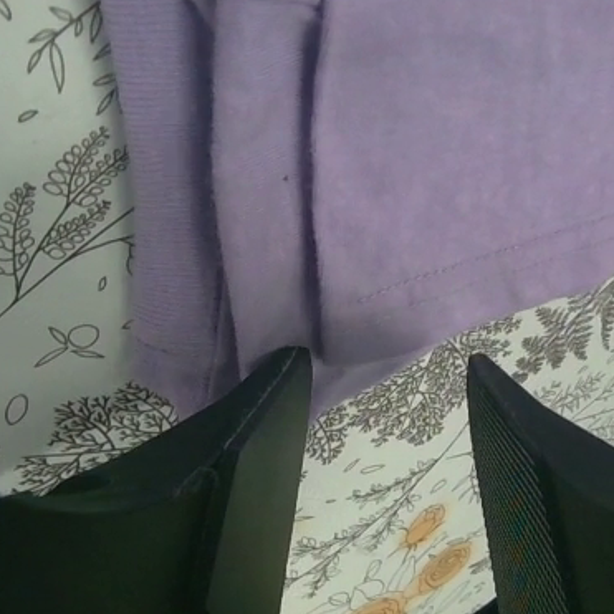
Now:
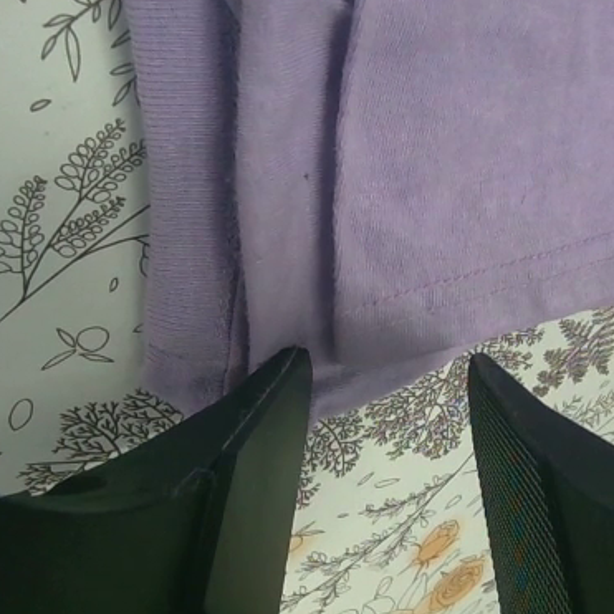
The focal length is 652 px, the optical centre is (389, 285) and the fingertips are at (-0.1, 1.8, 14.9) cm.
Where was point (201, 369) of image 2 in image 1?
[187, 363]
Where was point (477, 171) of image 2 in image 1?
[449, 168]
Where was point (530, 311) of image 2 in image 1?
[506, 302]
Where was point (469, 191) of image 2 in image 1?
[442, 188]
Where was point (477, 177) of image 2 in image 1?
[450, 175]
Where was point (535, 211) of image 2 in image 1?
[507, 205]
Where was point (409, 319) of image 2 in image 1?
[392, 315]
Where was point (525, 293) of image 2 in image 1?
[501, 285]
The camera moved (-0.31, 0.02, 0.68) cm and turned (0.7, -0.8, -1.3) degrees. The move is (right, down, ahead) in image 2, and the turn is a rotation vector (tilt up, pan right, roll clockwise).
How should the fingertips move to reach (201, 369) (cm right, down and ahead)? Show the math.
Same point in image 1: (187, 363)
Lens distortion: small
With the camera's turn undone = (187, 363) rotated by (-0.7, 0.8, 1.3) degrees = (195, 366)
Parallax in x = 195 - 201 = -6 px, too small to triangulate
Depth by eye ≈ 13.4 cm
Right of the camera = (x - centre x) * depth / focal length = (201 - 389) * 13.4 / 652 = -3.9 cm
Down from the camera = (y - centre y) * depth / focal length = (369 - 285) * 13.4 / 652 = 1.7 cm
From the fingertips = (right, down, depth) - fingertips = (-3.9, 1.7, 13.4) - (-0.1, 1.8, 14.9) = (-3.8, -0.1, -1.5) cm
Between the fingers? maybe
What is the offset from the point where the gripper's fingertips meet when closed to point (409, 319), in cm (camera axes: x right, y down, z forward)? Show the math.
Same point in image 1: (392, 315)
Lens distortion: small
With the camera's turn undone = (392, 315) rotated by (-0.7, 0.8, 1.3) degrees = (400, 323)
Parallax in x = 400 - 409 = -9 px, too small to triangulate
Depth by eye ≈ 14.5 cm
Right of the camera = (x - centre x) * depth / focal length = (409 - 389) * 14.5 / 652 = 0.4 cm
Down from the camera = (y - centre y) * depth / focal length = (319 - 285) * 14.5 / 652 = 0.8 cm
From the fingertips = (right, down, depth) - fingertips = (0.4, 0.8, 14.5) - (-0.1, 1.8, 14.9) = (0.5, -1.0, -0.4) cm
Between the fingers? maybe
